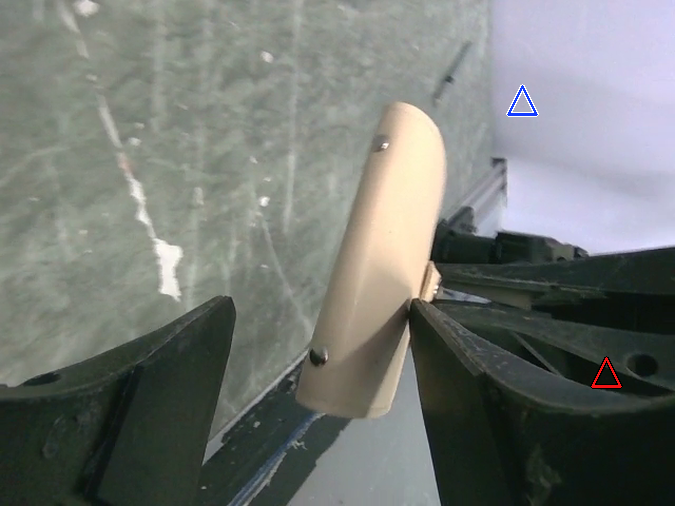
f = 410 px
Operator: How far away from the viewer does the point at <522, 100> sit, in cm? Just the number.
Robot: 68.0
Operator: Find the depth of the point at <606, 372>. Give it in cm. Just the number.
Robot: 15.4
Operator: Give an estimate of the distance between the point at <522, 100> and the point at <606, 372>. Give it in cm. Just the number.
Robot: 64.1
